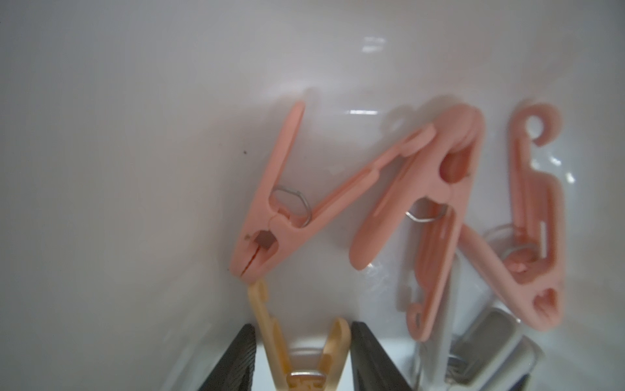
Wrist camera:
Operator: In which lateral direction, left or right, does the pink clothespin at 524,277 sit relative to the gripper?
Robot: Right
